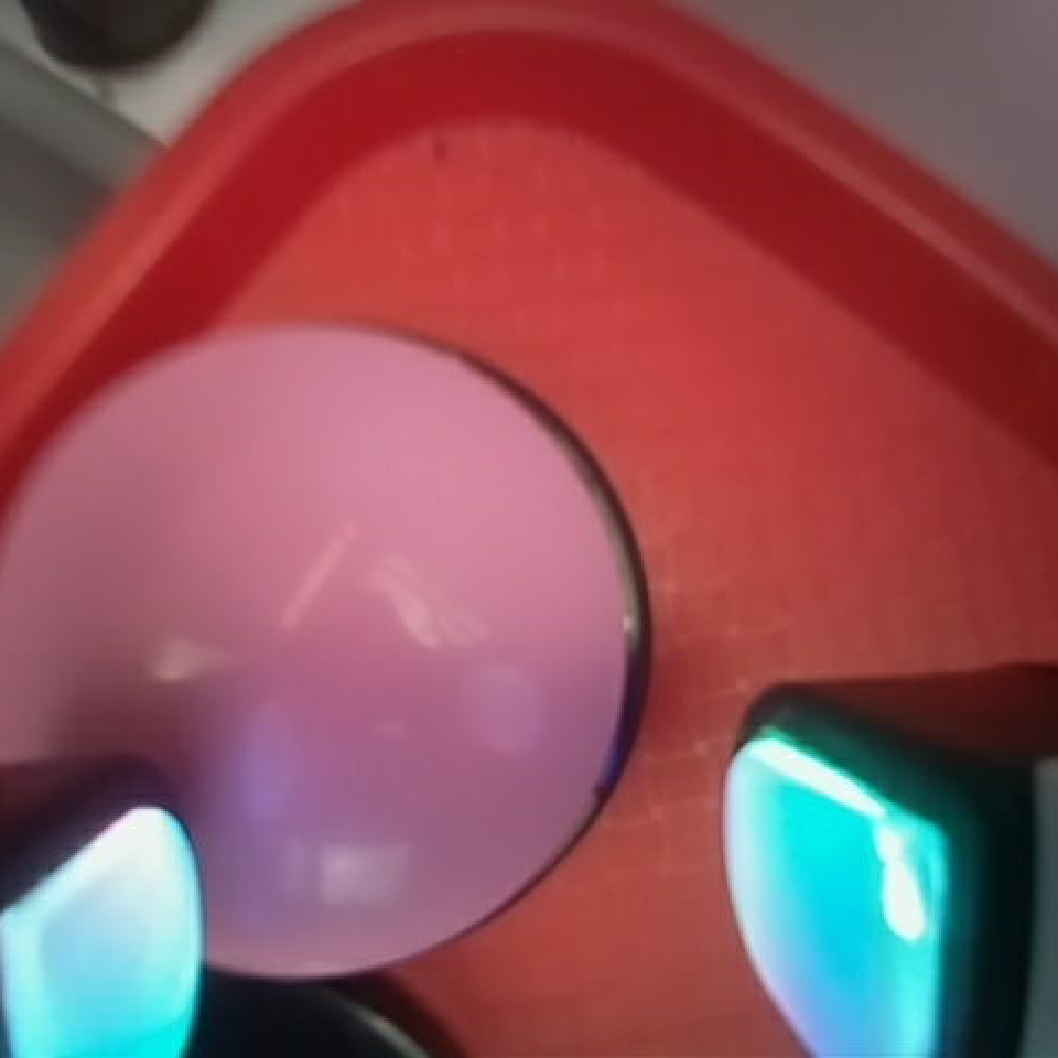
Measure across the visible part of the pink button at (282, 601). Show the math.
Physical span ~ 7.3 cm
Edge pixels: (79, 411), (555, 858)
Span in pixels = sqrt((555 - 79)**2 + (858 - 411)**2) = 653 px
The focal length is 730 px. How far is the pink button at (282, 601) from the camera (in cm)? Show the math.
Depth = focal length * physical span / span in pixels = 730 * 7.3 / 653 = 8.2 cm
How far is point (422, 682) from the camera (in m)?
0.08
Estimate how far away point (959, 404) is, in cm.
11.7
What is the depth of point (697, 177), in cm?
11.6
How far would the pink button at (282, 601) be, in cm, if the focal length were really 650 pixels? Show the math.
Depth = focal length * physical span / span in pixels = 650 * 7.3 / 653 = 7.3 cm
